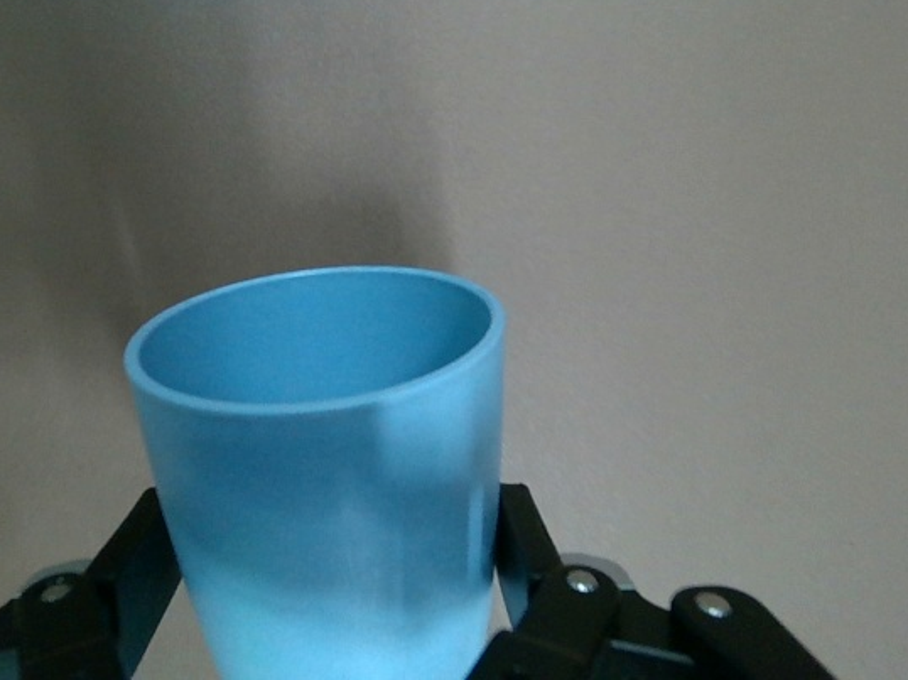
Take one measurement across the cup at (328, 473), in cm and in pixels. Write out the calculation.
Actual span ≈ 7.2 cm
Edges: (154, 473), (498, 473)
Span in the image = 498 - 154 = 344 px
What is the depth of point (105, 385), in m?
0.195
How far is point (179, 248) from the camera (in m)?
0.194
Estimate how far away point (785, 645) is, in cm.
9.4
